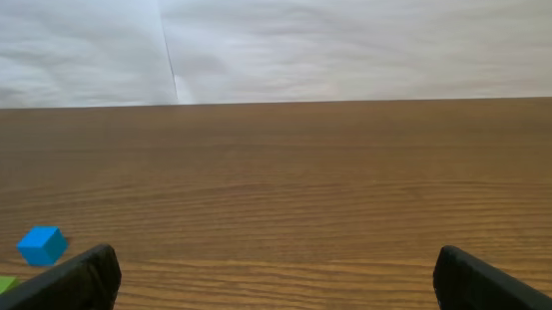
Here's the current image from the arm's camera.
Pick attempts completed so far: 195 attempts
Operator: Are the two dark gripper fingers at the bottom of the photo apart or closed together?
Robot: Apart, in an open position
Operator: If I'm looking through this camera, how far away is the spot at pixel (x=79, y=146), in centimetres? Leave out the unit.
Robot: 52
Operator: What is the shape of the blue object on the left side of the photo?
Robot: The blue object is shaped like a cube.
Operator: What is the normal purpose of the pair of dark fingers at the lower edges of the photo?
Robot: Gripping and holding objects
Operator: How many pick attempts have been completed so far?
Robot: A total of 195 pick attempts have been completed so far.
